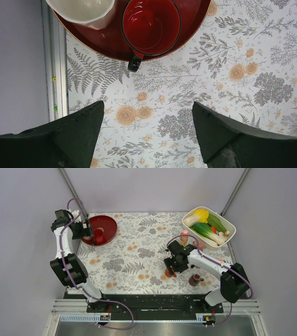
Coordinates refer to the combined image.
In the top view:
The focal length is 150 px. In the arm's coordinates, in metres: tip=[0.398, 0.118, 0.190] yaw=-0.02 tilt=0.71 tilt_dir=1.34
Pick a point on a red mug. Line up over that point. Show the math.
Red mug: pixel (150, 24)
Where the gripper would land: (133, 79)
Gap right in the picture ~ 0.034 m
Gap up in the picture ~ 0.110 m
Picture right, in the arm's axes = (cos(yaw), sin(yaw)) = (cos(-0.02), sin(-0.02)) = (1.000, -0.020)
Picture up, in the arm's axes = (-sin(yaw), cos(yaw)) = (0.020, 1.000)
Move = gap right * picture right + gap up * picture up = 0.034 * (1.000, -0.020) + 0.110 * (0.020, 1.000) = (0.036, 0.109) m
New position = tip + move = (0.398, 0.118) + (0.036, 0.109) = (0.434, 0.227) m
Length of the move = sqrt(0.036**2 + 0.109**2) = 0.115 m
Lined up already (within 0.02 m)? 0.115 >= 0.02, so no
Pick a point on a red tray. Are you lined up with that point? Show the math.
Red tray: pixel (114, 44)
Where the gripper would land: (133, 79)
Gap right in the picture ~ -0.038 m
Gap up in the picture ~ 0.072 m
Picture right, in the arm's axes = (cos(yaw), sin(yaw)) = (cos(-0.02), sin(-0.02)) = (1.000, -0.020)
Picture up, in the arm's axes = (-sin(yaw), cos(yaw)) = (0.020, 1.000)
Move = gap right * picture right + gap up * picture up = -0.038 * (1.000, -0.020) + 0.072 * (0.020, 1.000) = (-0.037, 0.073) m
New position = tip + move = (0.398, 0.118) + (-0.037, 0.073) = (0.361, 0.191) m
Length of the move = sqrt((-0.037)**2 + 0.073**2) = 0.082 m
Lined up (within 0.02 m)? 0.082 >= 0.02, so no
